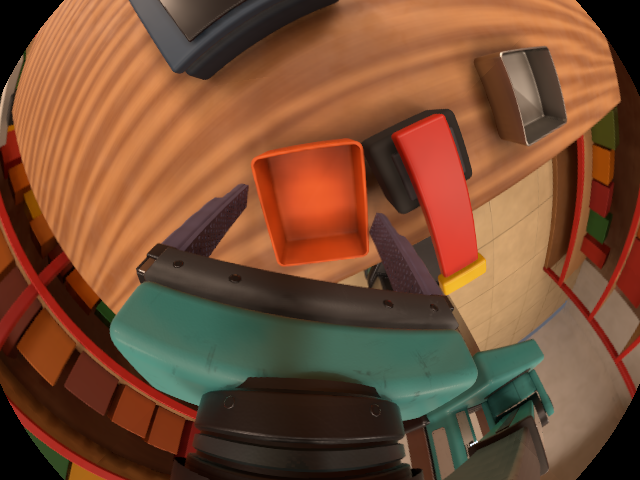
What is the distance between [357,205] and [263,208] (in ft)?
0.359

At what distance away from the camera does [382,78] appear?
0.576 feet

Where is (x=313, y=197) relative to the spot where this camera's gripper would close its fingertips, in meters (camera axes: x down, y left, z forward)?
(-0.019, -0.001, 0.038)

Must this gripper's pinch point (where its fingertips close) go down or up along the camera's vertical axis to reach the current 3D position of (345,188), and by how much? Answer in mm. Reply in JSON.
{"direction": "up", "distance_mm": 29}

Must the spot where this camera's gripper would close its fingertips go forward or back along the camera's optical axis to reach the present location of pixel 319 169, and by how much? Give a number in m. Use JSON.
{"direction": "forward", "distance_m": 0.021}

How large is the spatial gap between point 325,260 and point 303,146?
11.8 centimetres

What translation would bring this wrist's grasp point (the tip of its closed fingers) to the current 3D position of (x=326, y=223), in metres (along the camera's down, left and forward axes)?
(0.010, -0.016, 0.055)

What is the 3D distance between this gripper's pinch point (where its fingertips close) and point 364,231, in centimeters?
6.0

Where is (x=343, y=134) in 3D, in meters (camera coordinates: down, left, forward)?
(-0.115, -0.026, 0.210)

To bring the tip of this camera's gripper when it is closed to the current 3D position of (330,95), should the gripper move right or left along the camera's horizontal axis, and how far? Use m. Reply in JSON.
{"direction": "right", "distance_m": 0.020}

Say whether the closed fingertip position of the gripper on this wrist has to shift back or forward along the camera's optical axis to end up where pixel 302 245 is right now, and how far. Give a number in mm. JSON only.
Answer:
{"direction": "forward", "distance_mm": 52}

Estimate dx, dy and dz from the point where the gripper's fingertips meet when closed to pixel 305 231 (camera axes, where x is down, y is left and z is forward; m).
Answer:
(0.020, 0.010, 0.060)

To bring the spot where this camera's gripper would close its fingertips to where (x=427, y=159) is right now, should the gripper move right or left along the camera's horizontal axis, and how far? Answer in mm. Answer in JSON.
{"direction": "right", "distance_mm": 98}

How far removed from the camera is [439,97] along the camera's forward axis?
0.593 ft

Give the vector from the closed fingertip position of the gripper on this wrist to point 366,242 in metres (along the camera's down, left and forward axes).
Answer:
(0.033, -0.057, 0.009)

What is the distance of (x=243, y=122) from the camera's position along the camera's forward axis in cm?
19.9

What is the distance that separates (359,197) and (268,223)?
98mm

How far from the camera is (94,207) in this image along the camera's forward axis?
0.235 metres

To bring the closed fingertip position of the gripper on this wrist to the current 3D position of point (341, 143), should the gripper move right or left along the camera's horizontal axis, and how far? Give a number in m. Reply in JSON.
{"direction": "right", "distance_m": 0.027}

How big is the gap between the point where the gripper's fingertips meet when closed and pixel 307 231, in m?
0.064
